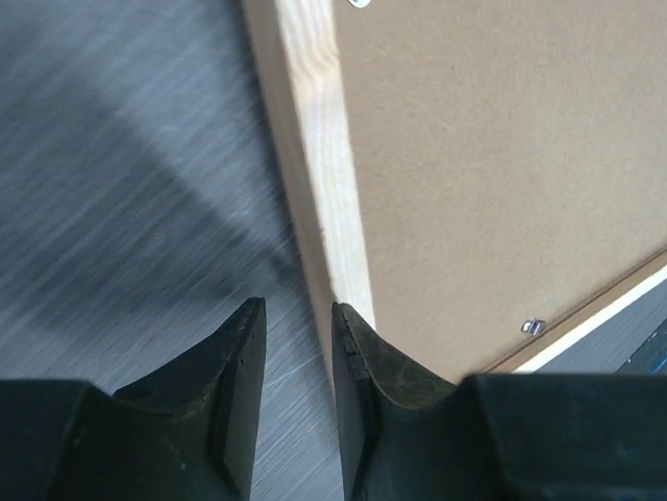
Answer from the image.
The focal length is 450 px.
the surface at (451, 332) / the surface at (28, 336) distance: 18.2 cm
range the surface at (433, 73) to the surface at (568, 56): 7.2 cm
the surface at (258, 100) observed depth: 12.8 cm
